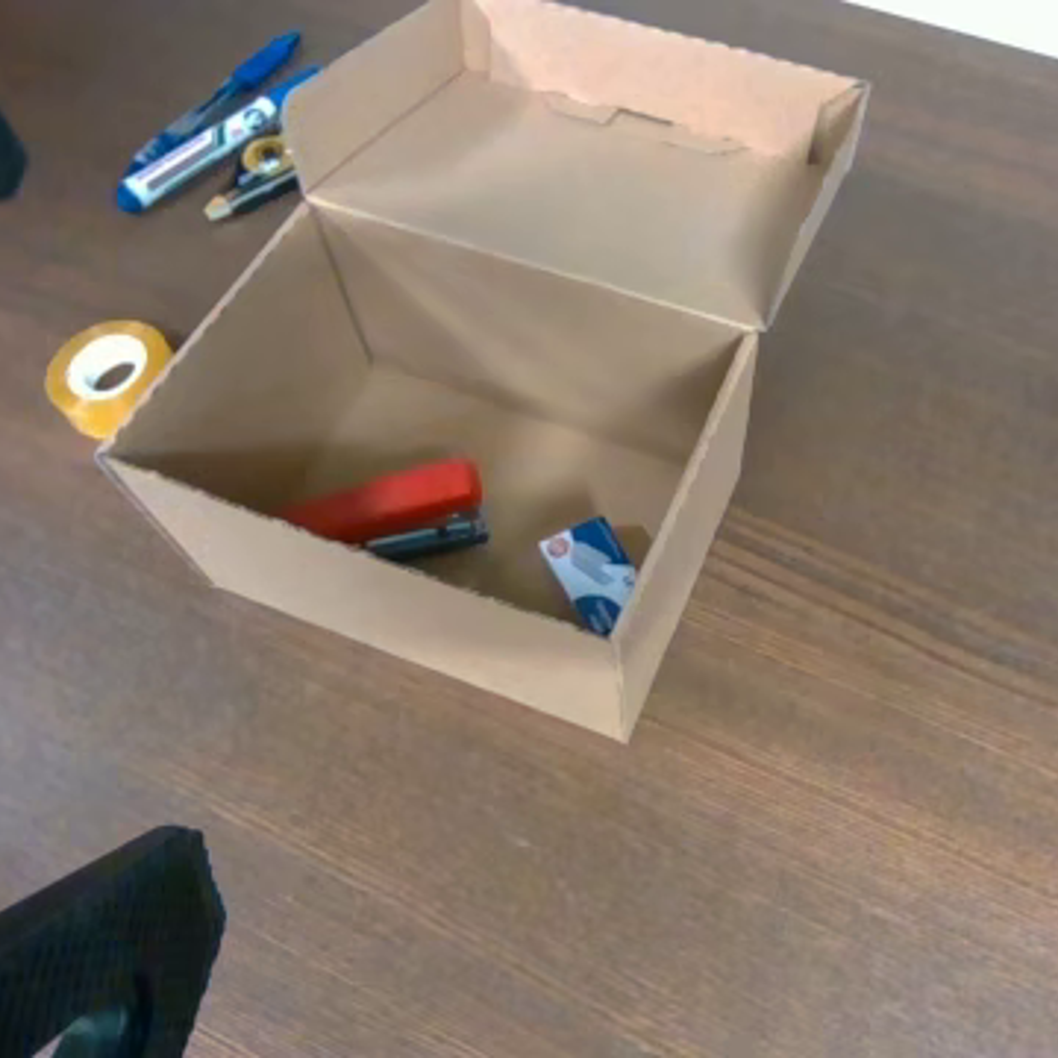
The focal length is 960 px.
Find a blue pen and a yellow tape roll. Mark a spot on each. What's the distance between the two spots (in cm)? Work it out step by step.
Blue pen: pixel (207, 148), depth: about 52.3 cm
Yellow tape roll: pixel (110, 362), depth: about 44.5 cm
Gap in the image plane: about 13.2 cm
Depth gap = 52.3 - 44.5 = 7.8 cm
Distance = sqrt(gap in the image plane^2 + depth gap^2) = sqrt(13.2^2 + 7.8^2) = 15.3 cm
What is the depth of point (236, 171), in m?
0.521
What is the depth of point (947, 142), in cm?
55.0
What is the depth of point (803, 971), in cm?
33.6
